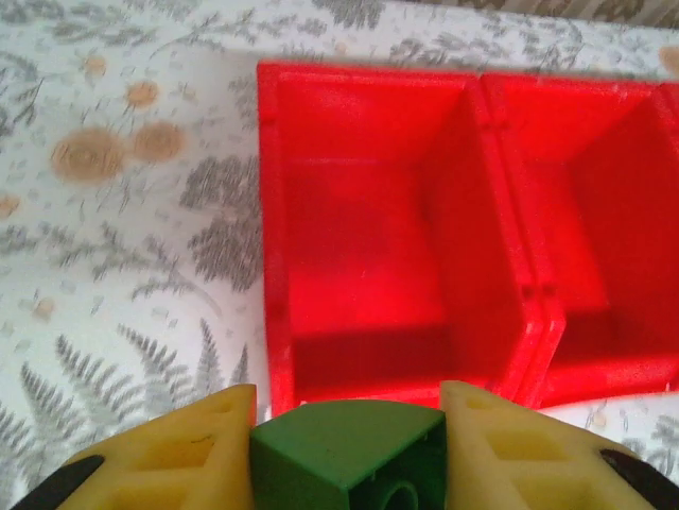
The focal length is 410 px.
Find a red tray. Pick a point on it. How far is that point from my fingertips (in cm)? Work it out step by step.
Where the fingertips would meet: at (351, 407), depth ≈ 9.4 cm
Red tray: at (399, 289), depth ≈ 25.7 cm
Ahead = object depth − fingertip depth = 25.7 − 9.4 = 16.3 cm
Right of the fingertips ≈ 3.3 cm
Down from the fingertips ≈ -1.3 cm
Distance = √(ahead² + right² + down²) = √(16.3² + 3.3² + (-1.3)²) = 16.7 cm
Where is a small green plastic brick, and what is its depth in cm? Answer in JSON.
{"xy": [341, 454], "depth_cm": 7.6}
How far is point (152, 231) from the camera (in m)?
0.244
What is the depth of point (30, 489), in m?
0.194
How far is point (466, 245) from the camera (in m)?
0.229
